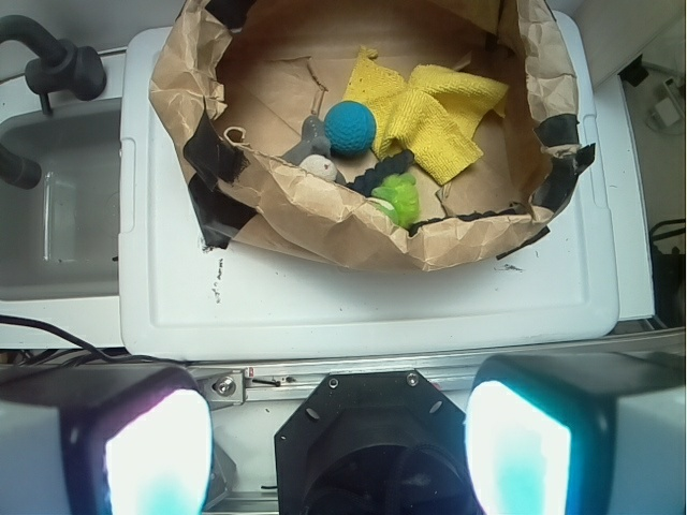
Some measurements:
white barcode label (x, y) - not found
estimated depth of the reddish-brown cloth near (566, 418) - can't see any reddish-brown cloth
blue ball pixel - (351, 126)
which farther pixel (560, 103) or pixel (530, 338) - pixel (530, 338)
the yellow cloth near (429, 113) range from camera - 10.4 inches
